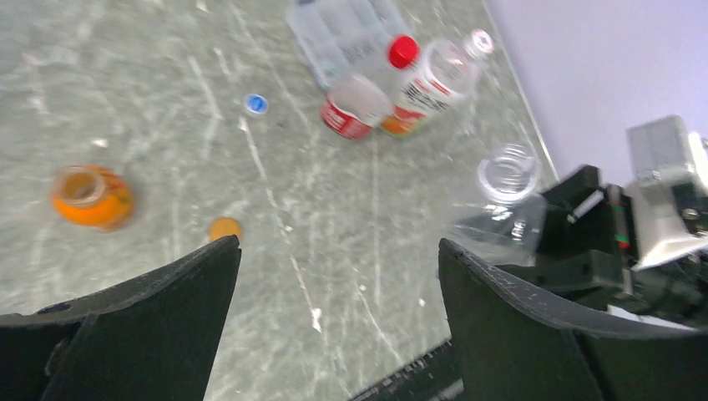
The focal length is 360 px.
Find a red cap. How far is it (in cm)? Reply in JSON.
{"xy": [402, 51], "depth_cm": 37.6}
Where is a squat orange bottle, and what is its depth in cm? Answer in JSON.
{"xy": [90, 196], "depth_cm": 34.7}
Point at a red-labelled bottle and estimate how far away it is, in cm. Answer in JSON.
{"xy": [355, 109], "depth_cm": 47.9}
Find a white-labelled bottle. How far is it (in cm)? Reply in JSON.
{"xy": [430, 84], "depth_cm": 47.4}
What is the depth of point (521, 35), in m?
0.803
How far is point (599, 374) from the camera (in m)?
0.054
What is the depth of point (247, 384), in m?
0.457
